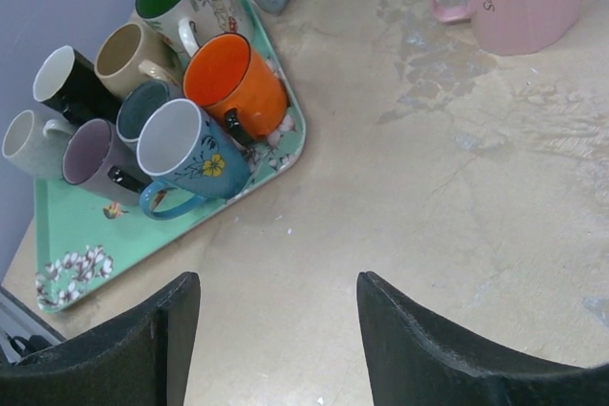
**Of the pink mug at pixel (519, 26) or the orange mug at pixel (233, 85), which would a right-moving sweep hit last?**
the pink mug

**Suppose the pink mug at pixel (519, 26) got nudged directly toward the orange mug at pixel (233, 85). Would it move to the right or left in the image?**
left

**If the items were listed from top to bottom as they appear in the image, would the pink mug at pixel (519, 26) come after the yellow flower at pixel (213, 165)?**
no

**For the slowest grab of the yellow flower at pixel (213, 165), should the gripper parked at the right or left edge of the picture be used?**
right

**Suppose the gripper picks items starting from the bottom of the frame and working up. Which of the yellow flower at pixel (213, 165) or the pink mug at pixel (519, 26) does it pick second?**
the pink mug

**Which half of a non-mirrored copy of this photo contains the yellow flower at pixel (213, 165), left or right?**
left

